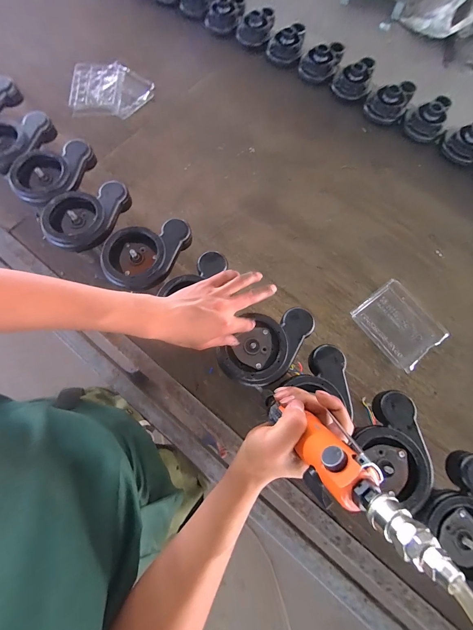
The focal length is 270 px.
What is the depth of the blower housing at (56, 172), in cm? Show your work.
Edges: (12, 190), (93, 151)
Physical span: about 18.0 cm
Span in the image = sqrt((93 - 12)^2 + (190 - 151)^2) = 90 px
Depth = focal length * physical span / span in the image = 270 * 18.0 / 90 = 54.0 cm
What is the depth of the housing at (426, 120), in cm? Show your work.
Edges: (403, 120), (446, 120)
Physical span: about 12.6 cm
Span in the image = 446 - 403 = 43 px
Depth = focal length * physical span / span in the image = 270 * 12.6 / 43 = 79.1 cm
